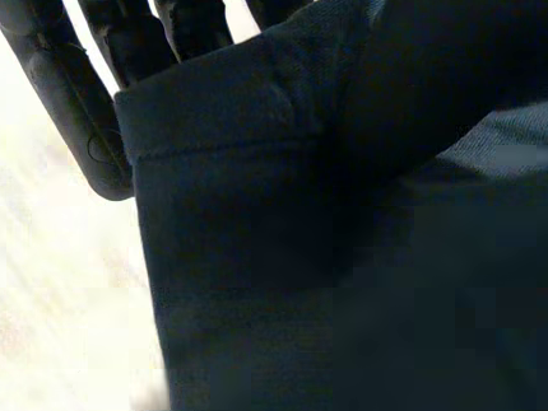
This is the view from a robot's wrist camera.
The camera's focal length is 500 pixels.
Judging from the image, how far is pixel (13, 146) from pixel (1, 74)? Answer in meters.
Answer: 0.077 m
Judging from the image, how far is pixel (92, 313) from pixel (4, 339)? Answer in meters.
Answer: 0.091 m
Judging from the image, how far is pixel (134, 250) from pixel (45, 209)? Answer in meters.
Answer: 0.101 m
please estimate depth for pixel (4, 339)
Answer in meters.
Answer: 0.502 m
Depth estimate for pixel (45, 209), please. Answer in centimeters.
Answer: 50.8 cm
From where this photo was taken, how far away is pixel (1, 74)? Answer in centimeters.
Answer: 50.0 cm
